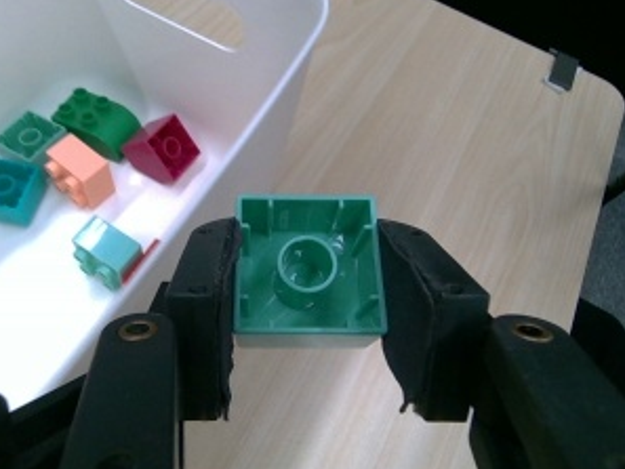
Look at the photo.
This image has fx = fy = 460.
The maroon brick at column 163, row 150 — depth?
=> 0.271 metres
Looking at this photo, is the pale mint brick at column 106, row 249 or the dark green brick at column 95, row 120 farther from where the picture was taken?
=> the dark green brick
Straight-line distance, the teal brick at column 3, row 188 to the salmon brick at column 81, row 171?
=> 0.050 metres
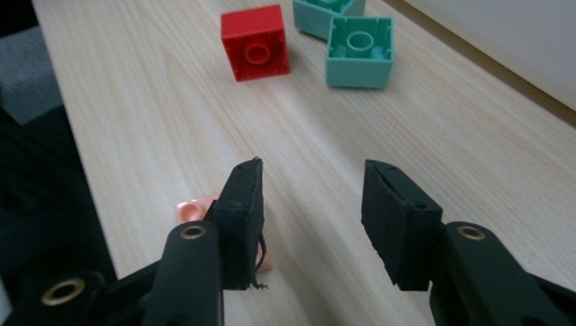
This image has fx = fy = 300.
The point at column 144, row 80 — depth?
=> 0.180 metres
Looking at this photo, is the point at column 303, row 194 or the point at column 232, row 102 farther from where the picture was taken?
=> the point at column 232, row 102
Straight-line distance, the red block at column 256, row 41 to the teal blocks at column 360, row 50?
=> 0.053 metres
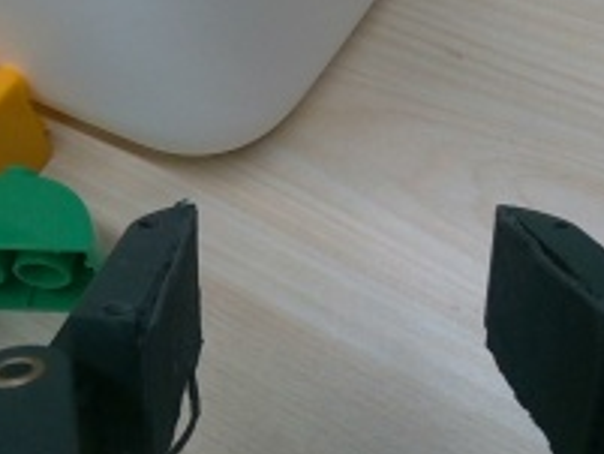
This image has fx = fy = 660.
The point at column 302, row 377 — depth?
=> 0.156 metres
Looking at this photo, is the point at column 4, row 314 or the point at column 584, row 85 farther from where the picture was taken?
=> the point at column 584, row 85
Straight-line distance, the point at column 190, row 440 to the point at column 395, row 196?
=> 0.085 metres
